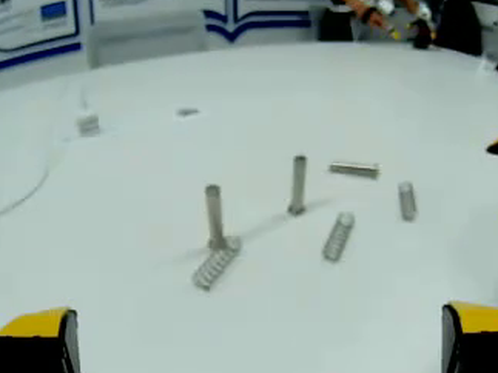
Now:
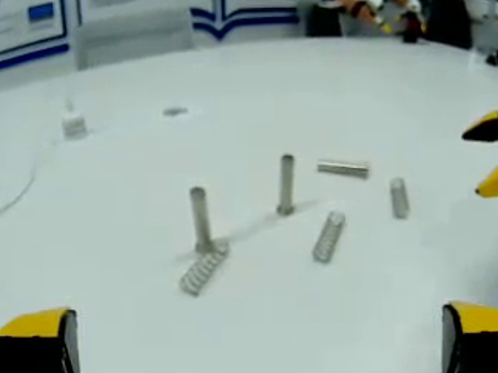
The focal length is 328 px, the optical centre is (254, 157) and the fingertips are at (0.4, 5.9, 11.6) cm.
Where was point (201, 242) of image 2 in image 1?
[214, 239]
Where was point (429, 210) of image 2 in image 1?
[436, 212]
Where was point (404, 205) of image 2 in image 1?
[412, 207]
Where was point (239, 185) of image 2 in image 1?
[249, 185]
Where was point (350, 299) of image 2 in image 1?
[358, 298]
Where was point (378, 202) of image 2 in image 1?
[387, 203]
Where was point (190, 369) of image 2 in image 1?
[199, 362]
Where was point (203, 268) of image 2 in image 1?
[215, 264]
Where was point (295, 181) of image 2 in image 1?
[306, 181]
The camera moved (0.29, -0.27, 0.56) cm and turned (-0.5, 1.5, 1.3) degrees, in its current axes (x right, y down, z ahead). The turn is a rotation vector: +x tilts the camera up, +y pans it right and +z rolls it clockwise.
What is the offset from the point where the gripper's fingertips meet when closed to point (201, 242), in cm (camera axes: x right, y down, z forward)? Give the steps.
Match in image 1: (214, 239)
Lens distortion: small
Corrected for the turn = (214, 239) rotated by (0.5, -1.5, -1.3) degrees = (207, 237)
Disparity in x = 207 − 201 = 6 px, too small to triangulate
Estimated depth ≈ 25.2 cm
Right of the camera ≈ -4.2 cm
Down from the camera ≈ 6.7 cm
From the fingertips = (right, down, depth) − fingertips = (-4.2, 6.7, 25.2) − (0.4, 5.9, 11.6) = (-4.6, 0.8, 13.6) cm
Is that point where the fingertips would close? no
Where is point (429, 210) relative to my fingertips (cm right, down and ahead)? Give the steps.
Match in image 1: (436, 212)
Lens distortion: too large to triangulate
Estimated depth ≈ 29.7 cm
Right of the camera ≈ 17.8 cm
Down from the camera ≈ 5.3 cm
From the fingertips = (right, down, depth) − fingertips = (17.8, 5.3, 29.7) − (0.4, 5.9, 11.6) = (17.4, -0.6, 18.1) cm
Is that point where the fingertips would close? no
